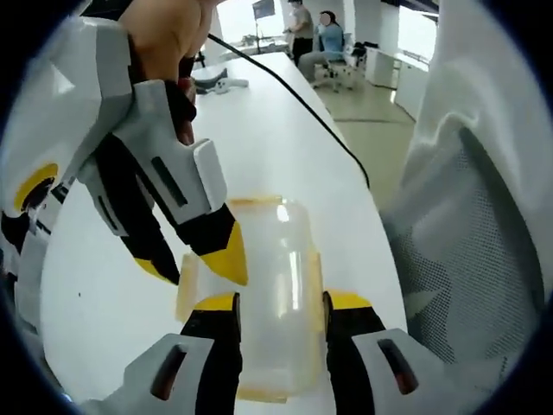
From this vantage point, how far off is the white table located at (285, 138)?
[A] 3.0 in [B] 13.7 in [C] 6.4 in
[B] 13.7 in
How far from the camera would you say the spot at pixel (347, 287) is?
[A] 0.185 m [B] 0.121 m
[A] 0.185 m
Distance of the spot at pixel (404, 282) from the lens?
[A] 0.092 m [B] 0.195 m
[B] 0.195 m
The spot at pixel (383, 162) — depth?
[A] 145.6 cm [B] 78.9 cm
[A] 145.6 cm
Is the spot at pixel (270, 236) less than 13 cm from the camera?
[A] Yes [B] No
[B] No
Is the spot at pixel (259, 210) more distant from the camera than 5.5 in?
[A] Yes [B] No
[A] Yes
